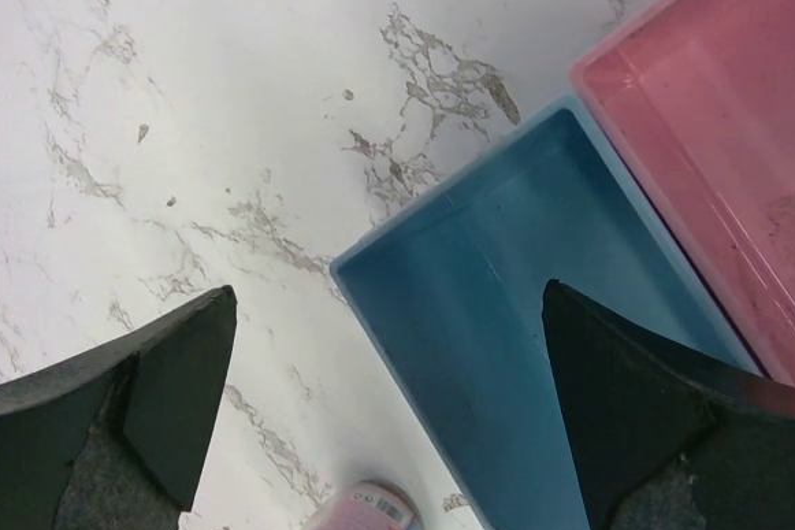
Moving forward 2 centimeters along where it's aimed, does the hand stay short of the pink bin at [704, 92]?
Yes
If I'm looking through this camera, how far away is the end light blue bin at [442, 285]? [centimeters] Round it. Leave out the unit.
17
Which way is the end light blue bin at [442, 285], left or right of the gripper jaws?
right
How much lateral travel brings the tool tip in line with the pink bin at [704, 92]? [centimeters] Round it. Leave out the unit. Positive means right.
9
